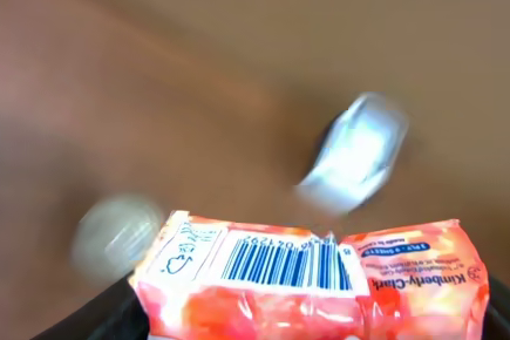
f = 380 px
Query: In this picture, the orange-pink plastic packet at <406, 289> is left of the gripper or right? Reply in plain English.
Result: Looks like right.
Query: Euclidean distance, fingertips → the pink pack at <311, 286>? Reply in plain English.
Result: I estimate 2.8 centimetres.
